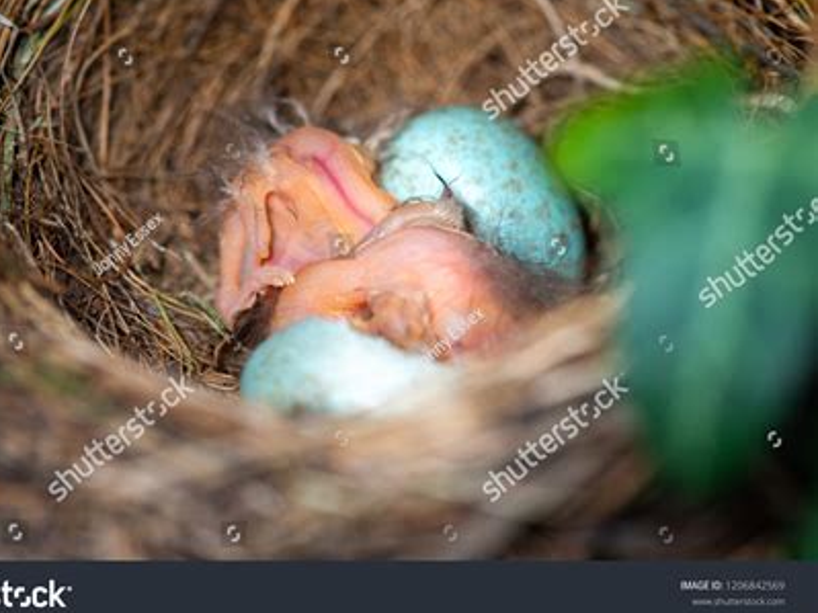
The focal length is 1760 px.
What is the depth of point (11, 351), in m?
0.219
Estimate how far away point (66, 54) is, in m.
0.272
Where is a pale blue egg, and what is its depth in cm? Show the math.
Position in the image: (337, 370)
Edge pixels: (244, 365), (452, 374)
Apparent span = sqrt((452 - 244)^2 + (374 - 365)^2) = 208 px
Actual span: about 2.6 cm
Depth = focal length * actual span / apparent span = 1760 * 2.6 / 208 = 22.0 cm
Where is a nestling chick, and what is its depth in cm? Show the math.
Position in the image: (417, 285)
Edge pixels: (285, 288), (538, 285)
Apparent span = sqrt((538 - 285)^2 + (288 - 285)^2) = 253 px
Actual span: about 3.5 cm
Depth = focal length * actual span / apparent span = 1760 * 3.5 / 253 = 24.3 cm
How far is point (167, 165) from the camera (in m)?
0.293
